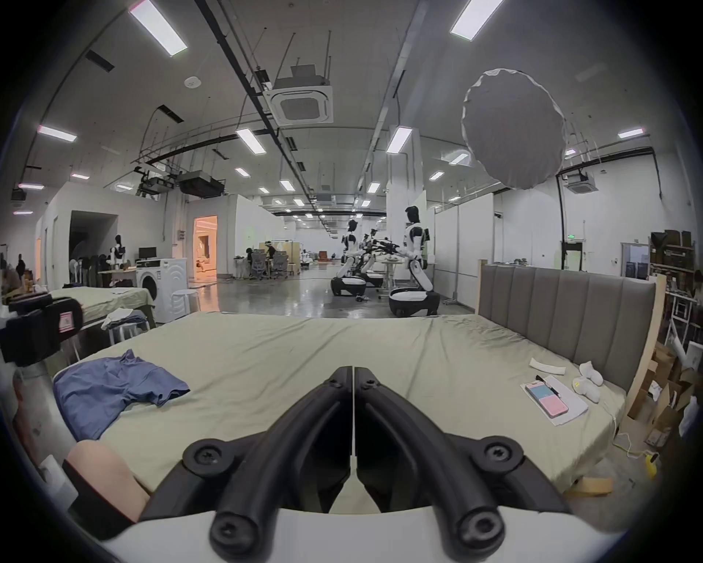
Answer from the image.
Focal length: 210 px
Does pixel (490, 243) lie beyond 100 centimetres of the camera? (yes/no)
yes
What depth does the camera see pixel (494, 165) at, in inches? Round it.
44 inches
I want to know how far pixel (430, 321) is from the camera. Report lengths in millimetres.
1178 millimetres
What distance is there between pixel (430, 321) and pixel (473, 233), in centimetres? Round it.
249 centimetres
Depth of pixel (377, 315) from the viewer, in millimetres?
3007 millimetres
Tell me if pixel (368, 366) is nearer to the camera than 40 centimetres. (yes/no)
no
